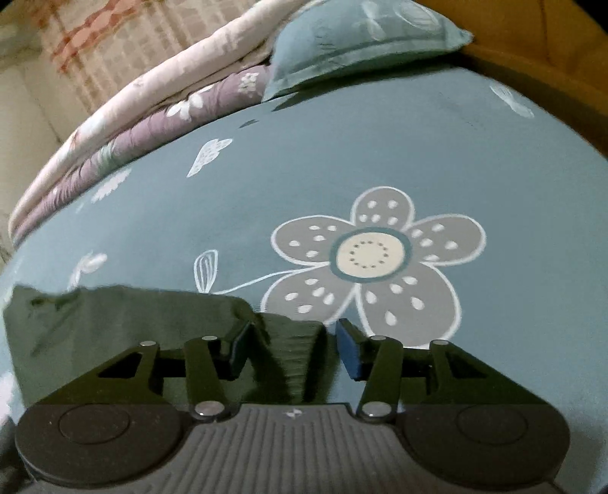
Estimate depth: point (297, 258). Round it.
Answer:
22 centimeters.
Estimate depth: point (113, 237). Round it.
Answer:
37 centimeters.
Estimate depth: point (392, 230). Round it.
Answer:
20 centimeters.
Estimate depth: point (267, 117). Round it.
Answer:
49 centimeters.
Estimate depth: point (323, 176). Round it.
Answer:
28 centimeters.
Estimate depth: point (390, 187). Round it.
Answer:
24 centimeters.
